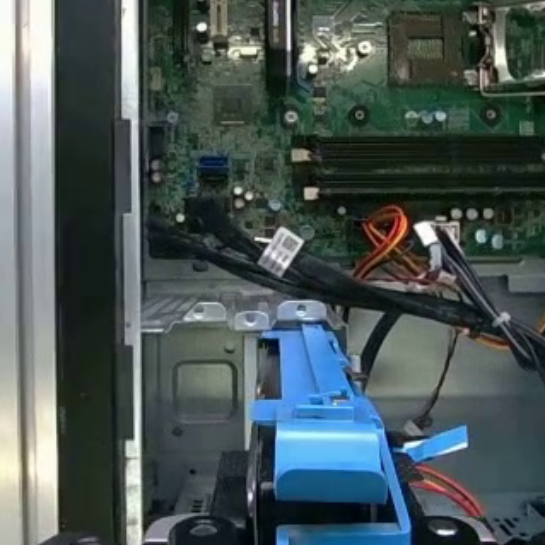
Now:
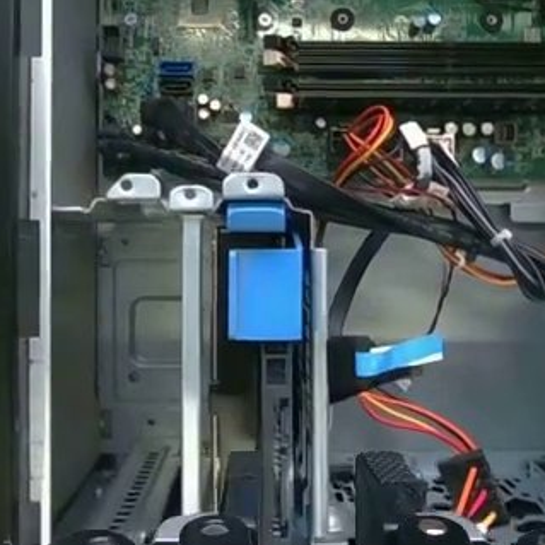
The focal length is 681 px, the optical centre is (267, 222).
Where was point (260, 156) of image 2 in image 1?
[296, 257]
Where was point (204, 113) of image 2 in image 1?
[239, 203]
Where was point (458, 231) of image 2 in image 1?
[464, 312]
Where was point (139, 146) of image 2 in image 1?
[188, 242]
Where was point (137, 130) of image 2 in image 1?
[180, 218]
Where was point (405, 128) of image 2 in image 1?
[419, 227]
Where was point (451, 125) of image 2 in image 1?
[456, 211]
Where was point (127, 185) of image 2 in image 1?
[199, 310]
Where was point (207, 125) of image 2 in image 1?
[241, 212]
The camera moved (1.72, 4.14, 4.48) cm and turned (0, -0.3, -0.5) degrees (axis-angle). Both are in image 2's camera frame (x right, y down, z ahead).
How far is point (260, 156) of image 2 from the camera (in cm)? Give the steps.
Same point in image 1: (296, 257)
Lens distortion: small
With the camera's turn undone = (296, 257) rotated by (0, 0.3, 0.5) degrees = (299, 257)
Shift in y = 257 − 156 = 101 px
Pixels from centre = 257 − 222 = 35 px
Depth = (focal length × move down − pixels from centre × move ahead) ÷ shift = (681 × 4.14 − 35 × 4.48) ÷ 101 = (2819.34 − 156.8) ÷ 101 = 2662.54 ÷ 101 = 26.4 cm
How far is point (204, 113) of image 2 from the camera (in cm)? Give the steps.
Same point in image 1: (239, 203)
Lens distortion: small
With the camera's turn undone = (239, 203) rotated by (0, 0.3, 0.5) degrees = (243, 203)
Shift in y = 203 − 113 = 90 px
Pixels from centre = 203 − 222 = -19 px
Depth = (focal length × move down − pixels from centre × move ahead) ÷ shift = (681 × 4.14 − (-19) × 4.48) ÷ 90 = (2819.34 − (-85.12)) ÷ 90 = 2904.46 ÷ 90 = 32.3 cm
